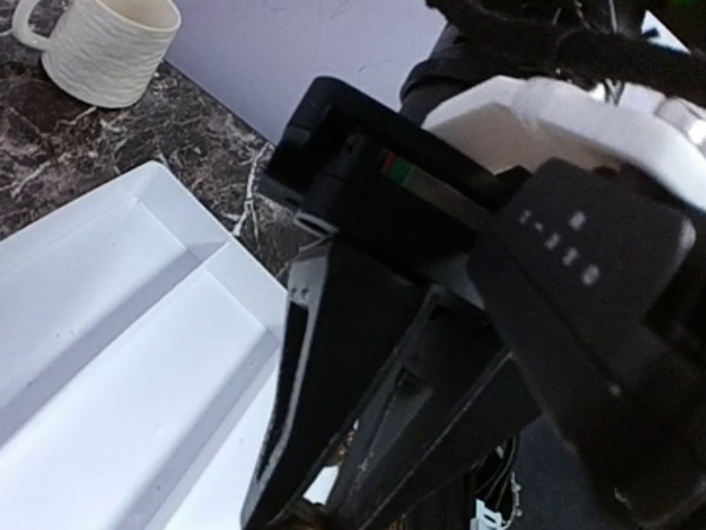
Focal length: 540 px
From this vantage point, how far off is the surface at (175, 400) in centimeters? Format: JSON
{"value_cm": 30.1}
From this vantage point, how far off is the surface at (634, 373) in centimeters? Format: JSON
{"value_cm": 3.5}
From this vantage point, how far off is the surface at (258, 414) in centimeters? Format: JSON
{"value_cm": 34.0}
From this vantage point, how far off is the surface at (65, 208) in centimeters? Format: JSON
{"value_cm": 28.4}
